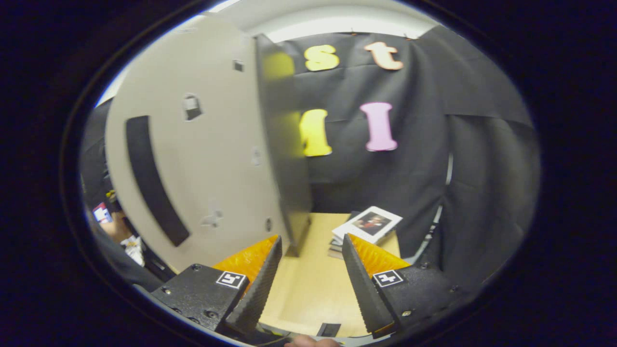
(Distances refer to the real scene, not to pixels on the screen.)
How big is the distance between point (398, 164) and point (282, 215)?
0.69 metres

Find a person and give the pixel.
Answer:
[113,231]

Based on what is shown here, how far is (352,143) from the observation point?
0.79m

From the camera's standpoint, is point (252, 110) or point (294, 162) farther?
point (294, 162)

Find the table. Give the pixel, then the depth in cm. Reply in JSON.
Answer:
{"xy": [313, 279], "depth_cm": 43.0}

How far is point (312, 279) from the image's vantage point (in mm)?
430

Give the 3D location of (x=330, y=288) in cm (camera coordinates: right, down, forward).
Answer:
(7.0, 41.1, 37.7)

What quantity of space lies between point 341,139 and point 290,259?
0.71 meters

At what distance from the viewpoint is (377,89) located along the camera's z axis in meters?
0.67

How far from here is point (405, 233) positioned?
0.86 m

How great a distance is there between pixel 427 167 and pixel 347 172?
50.0cm

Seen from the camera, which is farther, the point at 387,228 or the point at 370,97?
the point at 370,97

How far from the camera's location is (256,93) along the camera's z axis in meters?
0.33

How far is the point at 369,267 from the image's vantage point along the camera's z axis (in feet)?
0.28

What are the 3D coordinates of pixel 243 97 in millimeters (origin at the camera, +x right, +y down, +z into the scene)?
(-147, -203, 279)

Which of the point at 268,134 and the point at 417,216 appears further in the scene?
the point at 417,216

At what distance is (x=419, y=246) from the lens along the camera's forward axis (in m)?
0.86

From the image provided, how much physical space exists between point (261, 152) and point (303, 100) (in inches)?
24.04

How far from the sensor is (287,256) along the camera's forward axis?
56.2 centimetres
